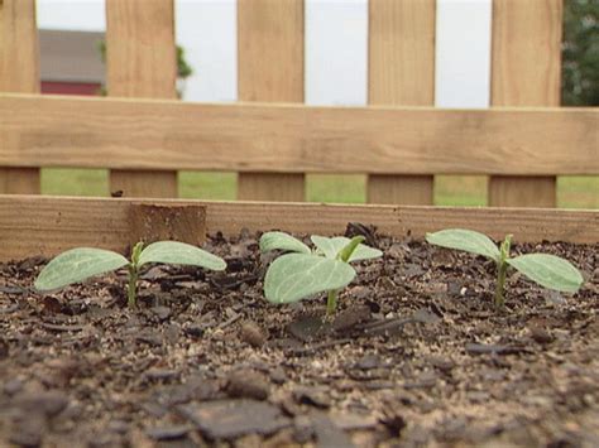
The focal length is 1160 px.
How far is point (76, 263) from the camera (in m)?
0.60
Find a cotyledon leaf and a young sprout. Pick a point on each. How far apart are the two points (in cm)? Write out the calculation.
Cotyledon leaf: at (77, 266), depth ≈ 59.5 cm
Young sprout: at (113, 261), depth ≈ 59.7 cm
Difference across the image ≈ 1.8 cm
Depth difference = 59.7 − 59.5 = 0.2 cm
Distance = √(difference across the image² + depth difference²) = √(1.8² + 0.2²) = 1.8 cm
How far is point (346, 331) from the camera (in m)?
0.57
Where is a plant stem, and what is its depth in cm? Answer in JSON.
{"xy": [502, 271], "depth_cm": 61.8}
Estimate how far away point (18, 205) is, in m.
0.81
